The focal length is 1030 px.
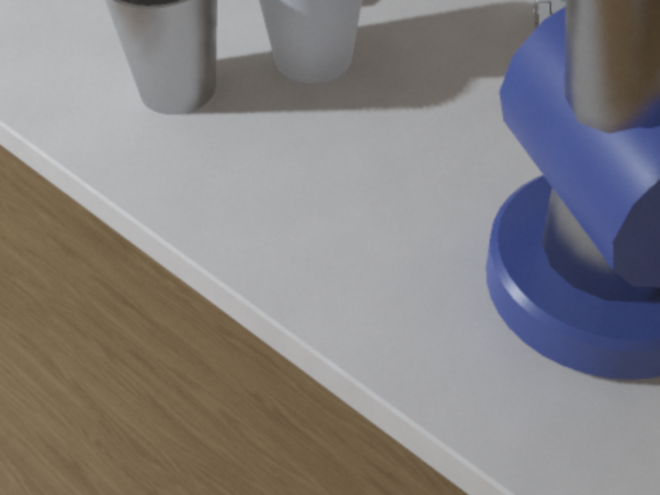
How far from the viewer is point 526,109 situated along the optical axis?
536 millimetres

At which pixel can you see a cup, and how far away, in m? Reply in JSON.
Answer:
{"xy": [171, 30], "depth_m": 0.665}

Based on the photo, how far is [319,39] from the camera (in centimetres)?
71.5

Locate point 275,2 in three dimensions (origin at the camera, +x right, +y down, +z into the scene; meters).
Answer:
(-0.037, -0.168, 0.693)

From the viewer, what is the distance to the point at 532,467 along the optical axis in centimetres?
54.8

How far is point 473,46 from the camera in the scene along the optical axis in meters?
0.78

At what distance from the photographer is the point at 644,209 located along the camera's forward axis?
476 mm

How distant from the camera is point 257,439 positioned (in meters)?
1.57

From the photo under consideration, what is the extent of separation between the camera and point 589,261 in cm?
55.9

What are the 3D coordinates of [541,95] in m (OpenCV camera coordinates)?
(0.106, -0.077, 0.522)

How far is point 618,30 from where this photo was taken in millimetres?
437
